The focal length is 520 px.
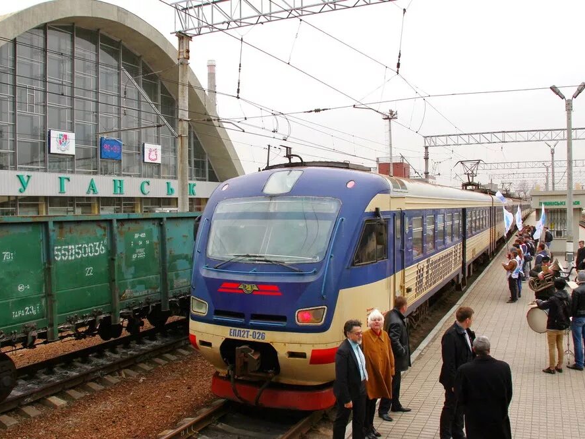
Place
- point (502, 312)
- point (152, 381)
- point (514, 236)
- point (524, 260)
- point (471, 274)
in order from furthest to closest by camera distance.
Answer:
point (514, 236), point (471, 274), point (524, 260), point (502, 312), point (152, 381)

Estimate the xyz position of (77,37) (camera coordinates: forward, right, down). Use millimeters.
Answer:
(31363, -12958, -10974)

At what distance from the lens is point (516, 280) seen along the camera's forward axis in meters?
14.2

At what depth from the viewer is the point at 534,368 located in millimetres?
8536

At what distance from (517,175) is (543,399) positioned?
7050cm

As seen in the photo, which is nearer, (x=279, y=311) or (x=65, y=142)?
(x=279, y=311)

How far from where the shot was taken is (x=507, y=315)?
12.8 metres

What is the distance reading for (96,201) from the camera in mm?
32532

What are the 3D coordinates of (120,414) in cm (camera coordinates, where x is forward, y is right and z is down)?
(731, -241, 275)

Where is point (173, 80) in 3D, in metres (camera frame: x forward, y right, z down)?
(37.74, -8.62, -10.11)

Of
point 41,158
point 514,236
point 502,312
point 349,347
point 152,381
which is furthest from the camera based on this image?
point 514,236

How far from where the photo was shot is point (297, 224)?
665 cm

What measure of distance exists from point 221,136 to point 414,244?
33.4 metres

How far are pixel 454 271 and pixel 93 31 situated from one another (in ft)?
93.3

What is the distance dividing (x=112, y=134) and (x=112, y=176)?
8.70ft

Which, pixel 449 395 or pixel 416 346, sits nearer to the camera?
pixel 449 395

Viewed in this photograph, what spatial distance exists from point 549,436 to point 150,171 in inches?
1326

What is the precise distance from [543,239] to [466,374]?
18.5 meters

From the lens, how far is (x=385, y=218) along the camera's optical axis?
24.7 feet

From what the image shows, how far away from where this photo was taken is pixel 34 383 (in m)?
8.23

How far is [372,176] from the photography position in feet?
24.3

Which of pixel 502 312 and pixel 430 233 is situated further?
pixel 502 312

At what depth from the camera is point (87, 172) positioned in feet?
104
